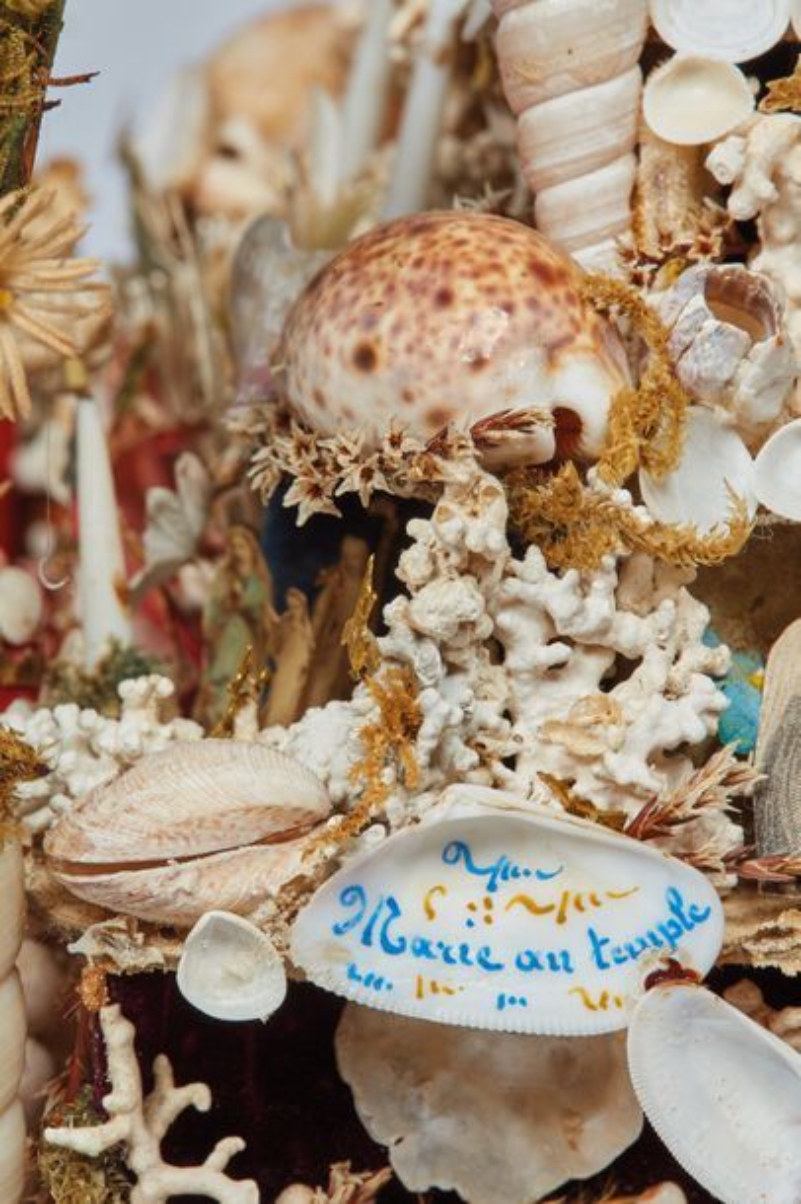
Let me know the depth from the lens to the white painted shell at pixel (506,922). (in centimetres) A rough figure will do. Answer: Roughly 36 centimetres
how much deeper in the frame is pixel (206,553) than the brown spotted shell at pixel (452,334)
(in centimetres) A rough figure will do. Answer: Roughly 11 centimetres
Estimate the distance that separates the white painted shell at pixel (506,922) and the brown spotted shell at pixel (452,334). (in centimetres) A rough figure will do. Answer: Roughly 10 centimetres
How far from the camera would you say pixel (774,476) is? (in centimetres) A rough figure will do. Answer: Roughly 38 centimetres
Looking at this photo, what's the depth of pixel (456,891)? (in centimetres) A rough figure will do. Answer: Roughly 36 centimetres
